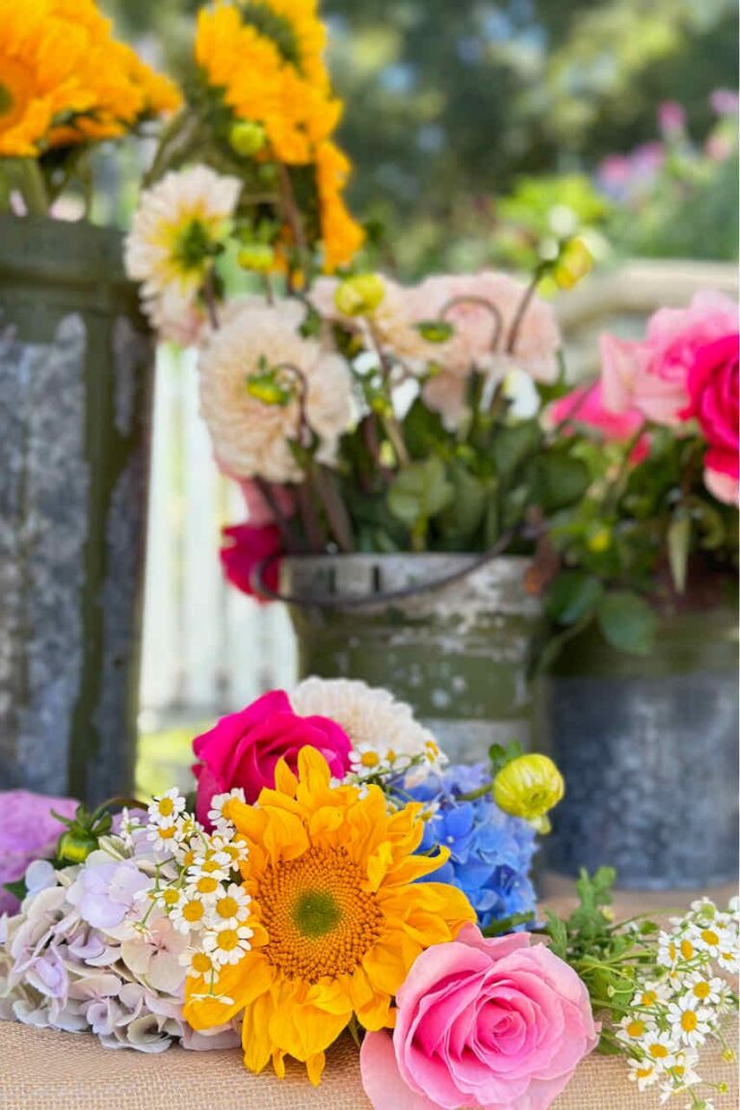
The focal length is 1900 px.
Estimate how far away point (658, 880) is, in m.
1.289
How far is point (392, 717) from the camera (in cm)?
106.3
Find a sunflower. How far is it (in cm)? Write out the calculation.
Position in the image: (324, 918)
Endpoints: (274, 1068), (371, 788)
Size in the image = sqrt((371 - 274)**2 + (1068 - 788)**2) = 296 px
Physical size ~ 13.9 cm
Depth = focal length * physical size / size in the image = 1900 * 13.9 / 296 = 89.2 cm
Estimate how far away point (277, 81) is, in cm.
122.4
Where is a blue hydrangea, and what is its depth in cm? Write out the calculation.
Position in the image: (478, 844)
Endpoints: (440, 773), (533, 917)
Size in the image = sqrt((533 - 440)**2 + (917 - 773)**2) = 171 px
Physical size ~ 8.9 cm
Depth = focal length * physical size / size in the image = 1900 * 8.9 / 171 = 98.9 cm
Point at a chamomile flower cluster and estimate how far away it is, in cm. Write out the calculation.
Position in the image: (200, 881)
Endpoints: (174, 791), (214, 977)
Size in the image = sqrt((214 - 174)**2 + (977 - 791)**2) = 190 px
Physical size ~ 8.9 cm
Depth = focal length * physical size / size in the image = 1900 * 8.9 / 190 = 89.0 cm
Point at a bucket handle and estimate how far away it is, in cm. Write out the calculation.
Position in the image: (381, 595)
Endpoints: (258, 595), (525, 535)
Size in the image = sqrt((525 - 258)**2 + (595 - 535)**2) = 274 px
Physical size ~ 17.0 cm
Depth = focal length * physical size / size in the image = 1900 * 17.0 / 274 = 117.9 cm
